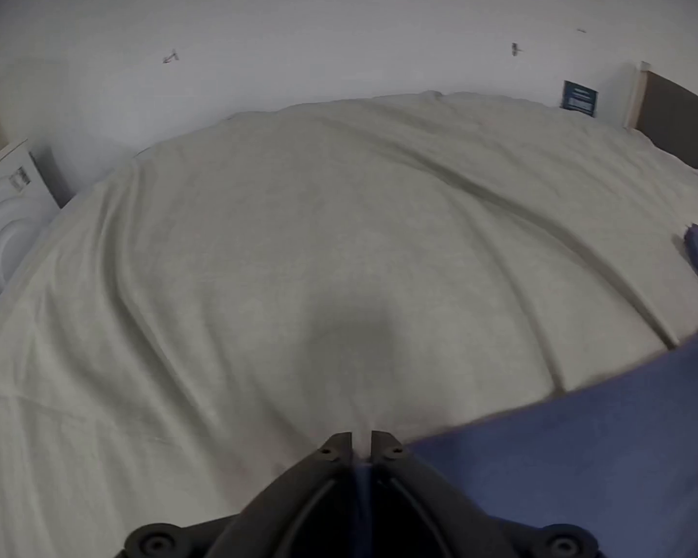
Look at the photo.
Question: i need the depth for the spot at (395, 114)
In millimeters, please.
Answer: 422 mm.

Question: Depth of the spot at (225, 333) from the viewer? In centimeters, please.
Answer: 14.7 cm.

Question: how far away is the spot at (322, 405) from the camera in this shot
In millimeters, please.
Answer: 115 mm.

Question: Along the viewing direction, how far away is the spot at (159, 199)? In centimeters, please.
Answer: 30.3 cm.

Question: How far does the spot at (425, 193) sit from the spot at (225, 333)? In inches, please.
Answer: 7.3 in.

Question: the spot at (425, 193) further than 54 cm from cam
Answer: No.

